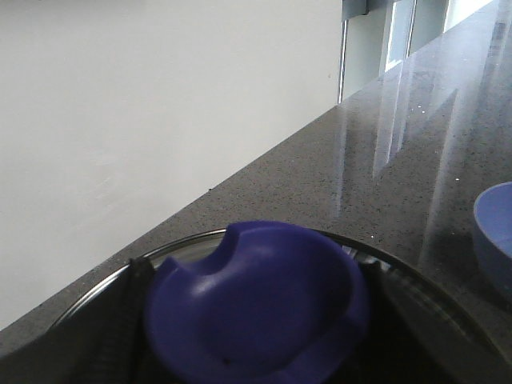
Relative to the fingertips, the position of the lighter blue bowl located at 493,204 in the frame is higher.
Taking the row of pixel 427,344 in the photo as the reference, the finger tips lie above it.
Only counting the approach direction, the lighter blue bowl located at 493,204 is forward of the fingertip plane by 223 millimetres.
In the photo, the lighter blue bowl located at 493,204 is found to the right of the gripper.
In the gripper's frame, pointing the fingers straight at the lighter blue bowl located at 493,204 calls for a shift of 214 millimetres right and 76 millimetres down.
